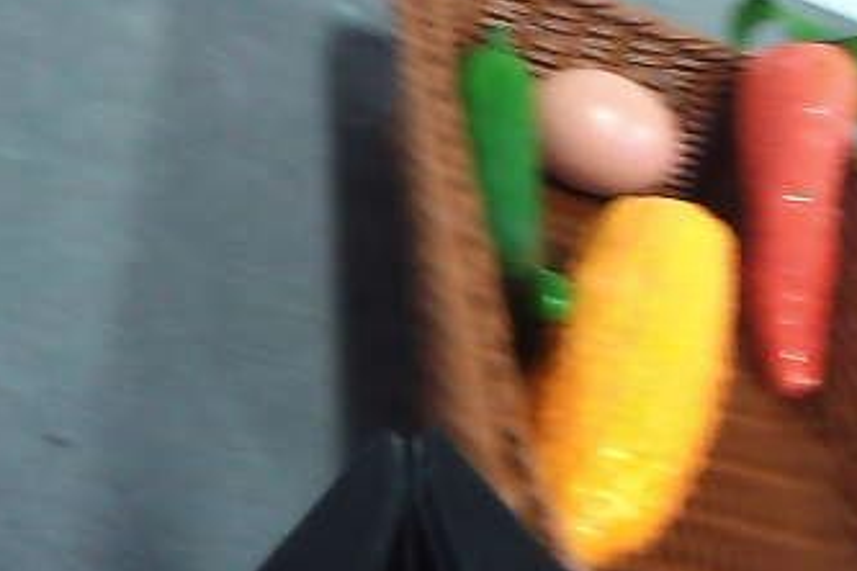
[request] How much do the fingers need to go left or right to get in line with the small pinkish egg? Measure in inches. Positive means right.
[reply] 2.6
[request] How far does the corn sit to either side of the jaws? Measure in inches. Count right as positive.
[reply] 2.0
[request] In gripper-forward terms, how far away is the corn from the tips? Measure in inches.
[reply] 5.3
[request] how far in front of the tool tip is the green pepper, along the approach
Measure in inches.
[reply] 10.8
